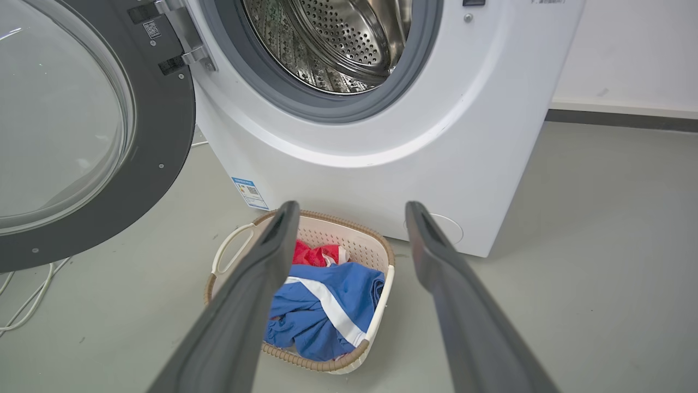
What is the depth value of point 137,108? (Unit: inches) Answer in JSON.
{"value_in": 15.1}

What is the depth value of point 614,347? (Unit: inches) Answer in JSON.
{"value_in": 16.6}

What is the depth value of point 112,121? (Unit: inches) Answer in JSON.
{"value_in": 14.6}

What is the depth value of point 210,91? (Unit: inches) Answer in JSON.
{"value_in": 19.3}

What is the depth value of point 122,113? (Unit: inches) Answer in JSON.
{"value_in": 14.7}

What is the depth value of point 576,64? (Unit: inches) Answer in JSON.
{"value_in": 28.5}

